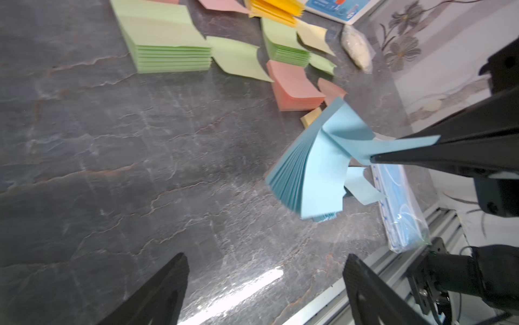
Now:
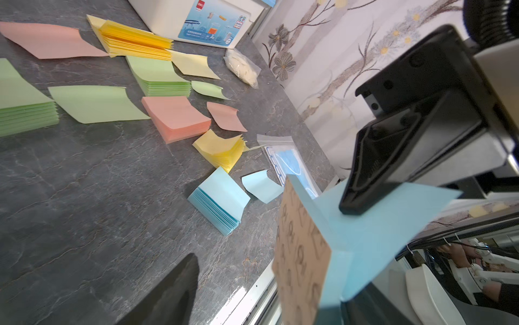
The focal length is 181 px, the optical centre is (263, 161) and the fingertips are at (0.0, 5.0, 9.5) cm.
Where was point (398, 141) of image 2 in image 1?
out of view
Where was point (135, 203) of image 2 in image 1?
[249, 159]
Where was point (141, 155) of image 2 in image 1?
[259, 116]
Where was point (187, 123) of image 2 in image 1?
[303, 94]
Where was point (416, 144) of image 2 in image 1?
out of view
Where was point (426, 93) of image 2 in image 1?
out of view
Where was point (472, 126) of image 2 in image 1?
out of view
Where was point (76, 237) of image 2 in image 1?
[207, 173]
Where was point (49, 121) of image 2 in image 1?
[203, 66]
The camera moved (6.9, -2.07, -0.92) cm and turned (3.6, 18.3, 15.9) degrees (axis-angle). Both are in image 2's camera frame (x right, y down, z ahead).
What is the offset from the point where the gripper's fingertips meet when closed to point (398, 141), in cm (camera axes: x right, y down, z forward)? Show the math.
Same point in image 1: out of view, so can't triangulate
Depth ≈ 12.2 cm
Right of the camera = (x - centre x) * depth / focal length = (398 - 263) * 12.2 / 181 = 9.1 cm
Down from the camera = (y - centre y) * depth / focal length = (141 - 161) * 12.2 / 181 = -1.3 cm
Offset = (right, down, depth) - fingertips = (9.1, -1.3, 12.2) - (0.0, 5.0, 9.5) = (9.1, -6.3, 2.7) cm
Between the fingers? no
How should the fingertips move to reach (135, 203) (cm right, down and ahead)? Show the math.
Same point in image 1: (249, 159)
Lens distortion: small
Without the rotation = (249, 159) rotated by (-3.6, -18.3, -15.9) degrees = (190, 183)
Parallax in x = 190 - 135 = 55 px
Pixels from centre = 190 - 263 = -73 px
Depth = (focal length * move right - pixels from centre * move ahead) / parallax = (181 * 6.9 - (-73) * (-0.92)) / 55 = (1248.9 - 67.16) / 55 = 1181.74 / 55 = 21.5 cm
Right of the camera ≈ -15.3 cm
Down from the camera ≈ 4.7 cm
Offset = (right, down, depth) - fingertips = (-15.3, 4.7, 21.5) - (0.0, 5.0, 9.5) = (-15.3, -0.3, 12.0) cm
Between the fingers? no
